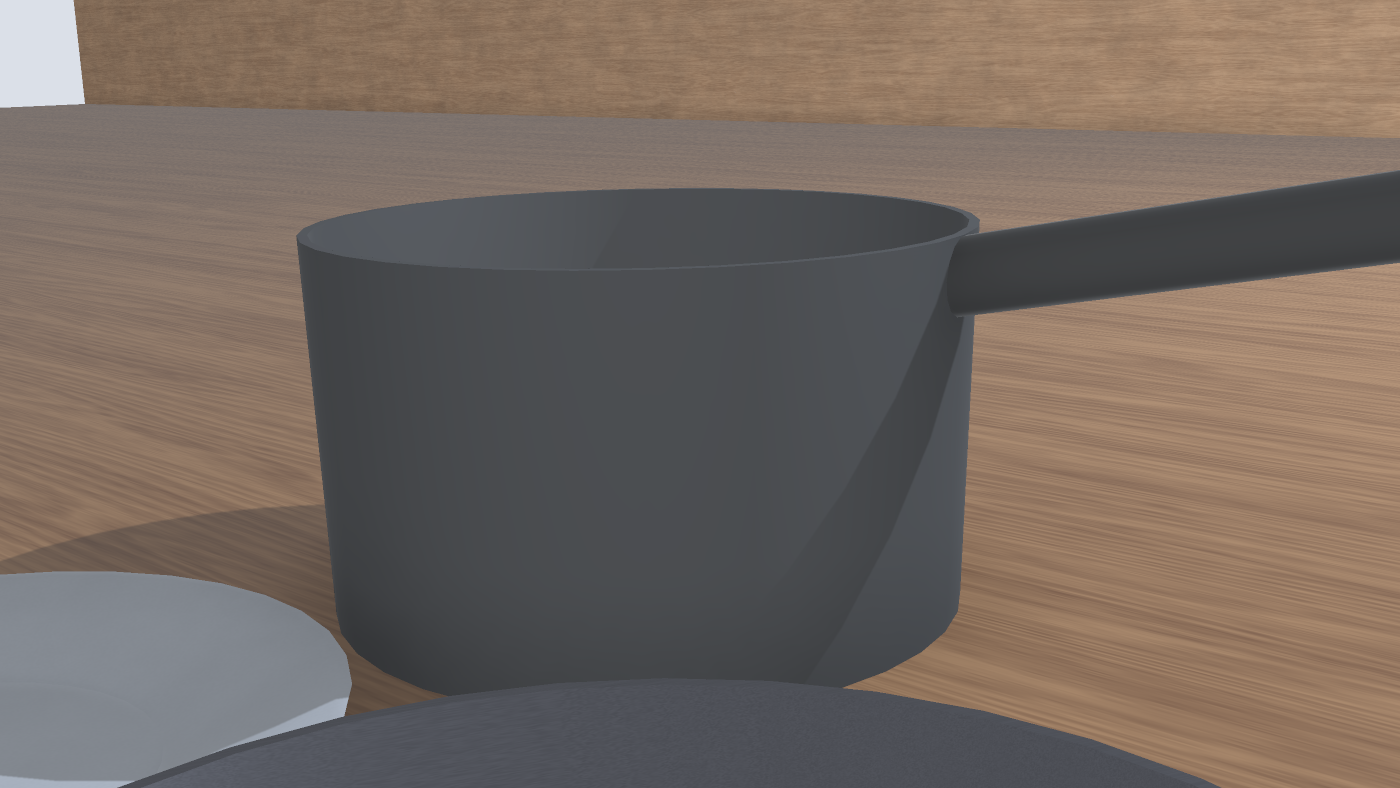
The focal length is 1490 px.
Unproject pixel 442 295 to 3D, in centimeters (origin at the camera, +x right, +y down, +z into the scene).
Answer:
(-6.2, -2.4, 36.2)

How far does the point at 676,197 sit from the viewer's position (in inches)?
21.30

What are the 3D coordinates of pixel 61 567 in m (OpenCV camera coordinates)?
(-0.213, 0.058, 0.497)

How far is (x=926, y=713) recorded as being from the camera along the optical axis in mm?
278

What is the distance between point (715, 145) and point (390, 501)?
2.106 metres

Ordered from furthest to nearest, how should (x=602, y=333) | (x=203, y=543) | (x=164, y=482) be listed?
(x=164, y=482) → (x=203, y=543) → (x=602, y=333)

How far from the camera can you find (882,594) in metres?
0.397

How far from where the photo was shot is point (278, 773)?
268 mm

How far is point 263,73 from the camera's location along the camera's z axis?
4245 mm

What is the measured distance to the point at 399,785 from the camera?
27.6 centimetres

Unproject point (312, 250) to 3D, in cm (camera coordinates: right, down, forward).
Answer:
(-10.3, -3.8, 39.7)

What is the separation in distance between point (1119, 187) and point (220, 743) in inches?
58.06

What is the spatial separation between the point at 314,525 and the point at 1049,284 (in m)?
0.284

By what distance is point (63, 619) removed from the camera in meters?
0.417

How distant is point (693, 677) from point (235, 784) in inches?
5.50

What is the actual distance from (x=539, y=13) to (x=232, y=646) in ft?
10.699

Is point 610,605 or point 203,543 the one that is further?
point 203,543

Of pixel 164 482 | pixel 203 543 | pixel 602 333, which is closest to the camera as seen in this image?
pixel 602 333

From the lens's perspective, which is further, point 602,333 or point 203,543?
point 203,543

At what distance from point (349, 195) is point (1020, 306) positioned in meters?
1.435

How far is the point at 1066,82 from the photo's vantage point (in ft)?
8.813

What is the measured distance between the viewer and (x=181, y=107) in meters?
4.465

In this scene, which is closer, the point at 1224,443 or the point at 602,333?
the point at 602,333
